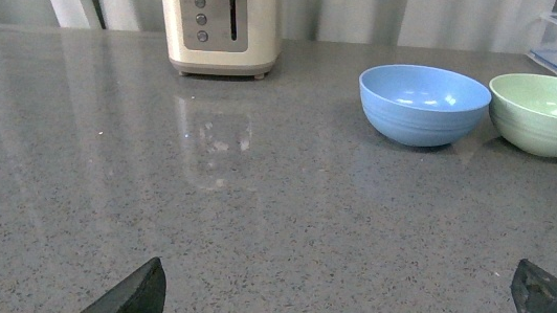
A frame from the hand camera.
Along the tool axis, the green bowl at column 541, row 114 sits beyond the tool tip by 280 mm.
The green bowl at column 541, row 114 is positioned to the gripper's right.
